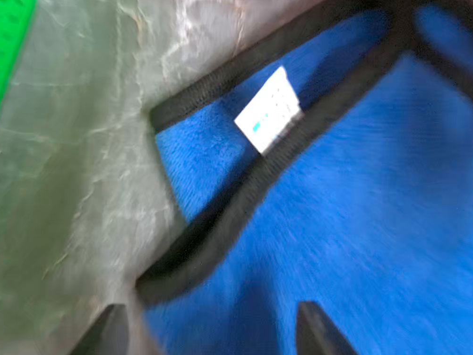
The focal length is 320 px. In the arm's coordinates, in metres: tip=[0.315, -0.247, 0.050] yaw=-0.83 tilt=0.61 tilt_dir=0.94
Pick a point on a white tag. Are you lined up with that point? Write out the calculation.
White tag: at (270, 109)
Spot straight below the gripper: (221, 291)
Offset right in the image ≈ 0.018 m
Offset up in the image ≈ 0.063 m
Image right, in the arm's axes = (cos(yaw), sin(yaw)) = (cos(-0.83), sin(-0.83)) = (0.675, -0.738)
Image up, in the arm's axes = (-sin(yaw), cos(yaw)) = (0.738, 0.675)
Move = offset right × image right + offset up × image up = 0.018 × (0.675, -0.738) + 0.063 × (0.738, 0.675) = (0.059, 0.029) m
New position = tip + move = (0.315, -0.247) + (0.059, 0.029) = (0.374, -0.218) m
Distance to move = √(0.059² + 0.029²) = 0.066 m
Lined up (within 0.02 m)? 0.066 ≥ 0.02, so no
